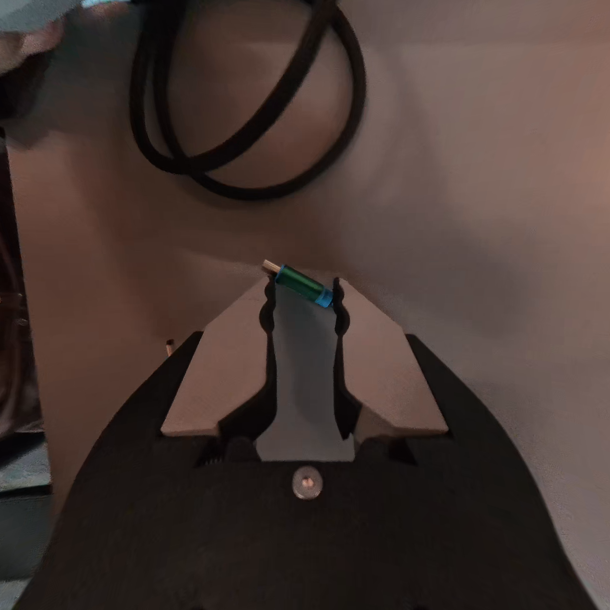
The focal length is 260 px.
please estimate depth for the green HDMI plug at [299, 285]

Approx. 14.4 centimetres

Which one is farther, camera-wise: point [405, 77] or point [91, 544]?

Point [405, 77]

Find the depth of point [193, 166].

Approx. 14.7 centimetres

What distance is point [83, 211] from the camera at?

Approx. 16.6 centimetres

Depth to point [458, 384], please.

Approx. 7.5 centimetres

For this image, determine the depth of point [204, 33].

Approx. 15.0 centimetres

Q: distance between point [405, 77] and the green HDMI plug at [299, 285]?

Approx. 13.0 centimetres

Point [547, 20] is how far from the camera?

Approx. 13.4 centimetres

